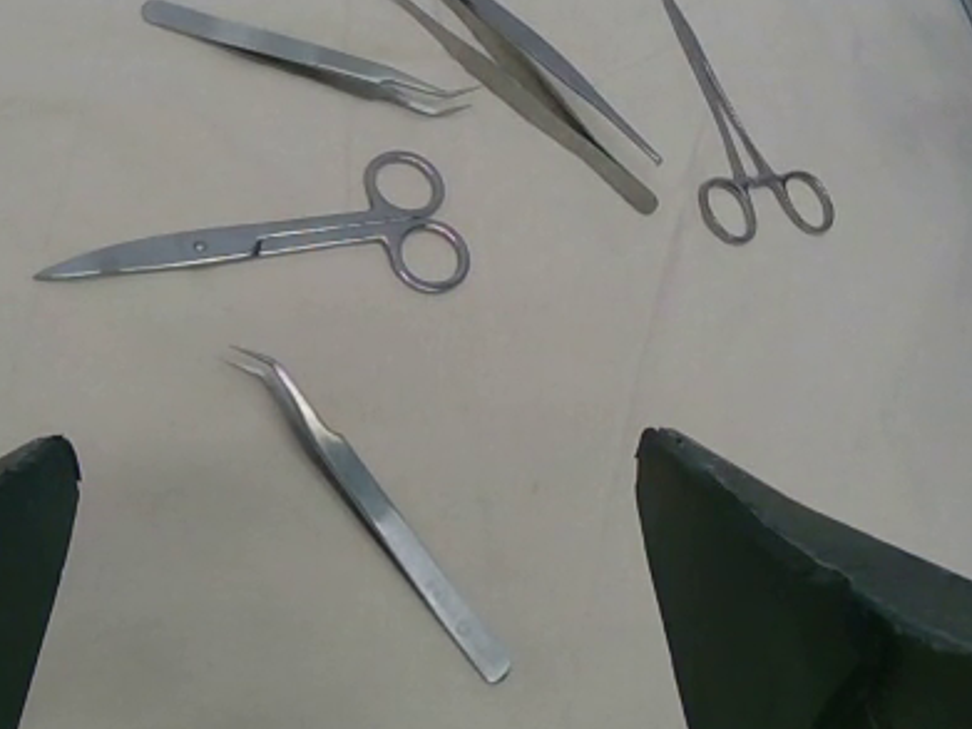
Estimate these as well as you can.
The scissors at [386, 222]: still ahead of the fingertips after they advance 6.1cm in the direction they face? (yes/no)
Yes.
